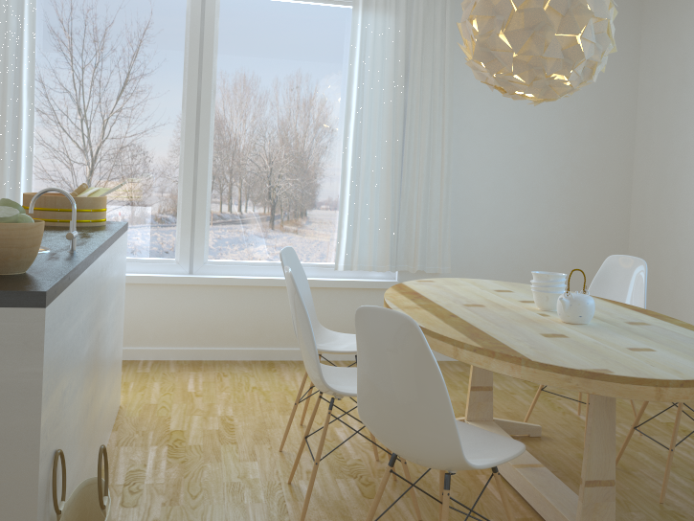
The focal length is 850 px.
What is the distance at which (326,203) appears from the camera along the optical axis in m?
5.71

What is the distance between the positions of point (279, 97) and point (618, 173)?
246 cm

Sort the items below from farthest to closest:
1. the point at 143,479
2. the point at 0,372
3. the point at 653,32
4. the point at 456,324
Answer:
the point at 653,32 → the point at 143,479 → the point at 456,324 → the point at 0,372

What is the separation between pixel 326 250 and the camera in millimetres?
5748

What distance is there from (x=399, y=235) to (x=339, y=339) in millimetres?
1637

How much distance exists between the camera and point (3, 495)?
211cm

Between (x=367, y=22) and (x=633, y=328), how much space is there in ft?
10.1

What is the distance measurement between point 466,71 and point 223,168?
176 cm

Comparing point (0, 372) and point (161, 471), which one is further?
point (161, 471)

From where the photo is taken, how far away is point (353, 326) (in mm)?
5745

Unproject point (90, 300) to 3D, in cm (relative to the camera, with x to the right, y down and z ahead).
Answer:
(-87, 13, 296)

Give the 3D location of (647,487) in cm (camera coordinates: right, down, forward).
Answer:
(127, 96, 361)

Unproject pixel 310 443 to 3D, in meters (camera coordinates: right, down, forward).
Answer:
(-0.17, 0.85, 4.01)

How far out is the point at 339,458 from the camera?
151 inches

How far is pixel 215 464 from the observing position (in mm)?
3697

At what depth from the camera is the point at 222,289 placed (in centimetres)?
556

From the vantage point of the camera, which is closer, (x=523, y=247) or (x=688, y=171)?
(x=688, y=171)

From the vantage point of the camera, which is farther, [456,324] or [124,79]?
[124,79]

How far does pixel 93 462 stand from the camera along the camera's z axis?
334 centimetres

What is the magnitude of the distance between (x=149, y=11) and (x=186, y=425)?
269cm

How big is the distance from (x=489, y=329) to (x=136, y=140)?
3198mm

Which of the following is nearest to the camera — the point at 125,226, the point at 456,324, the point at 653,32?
the point at 456,324

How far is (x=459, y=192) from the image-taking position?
5.77m
